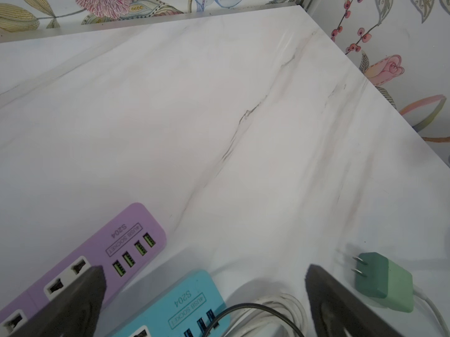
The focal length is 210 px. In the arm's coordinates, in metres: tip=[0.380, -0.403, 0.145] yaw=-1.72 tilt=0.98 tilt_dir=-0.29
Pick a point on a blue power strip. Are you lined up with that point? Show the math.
Blue power strip: at (178, 308)
Where the gripper would land if it went straight down: (183, 280)
Offset right in the picture ≈ -0.003 m
Offset up in the picture ≈ -0.020 m
Picture right, in the arm's axes = (cos(yaw), sin(yaw)) = (cos(-1.72), sin(-1.72)) = (-0.149, -0.989)
Picture up, in the arm's axes = (-sin(yaw), cos(yaw)) = (0.989, -0.149)
Move = offset right × picture right + offset up × picture up = -0.003 × (-0.149, -0.989) + (-0.020) × (0.989, -0.149) = (-0.019, 0.006) m
Goal = tip + move = (0.380, -0.403) + (-0.019, 0.006) = (0.361, -0.397) m
Length of the move = √((-0.019)² + 0.006²) = 0.01992 m
Lined up (within 0.02 m)? 0.01992 < 0.02, so yes
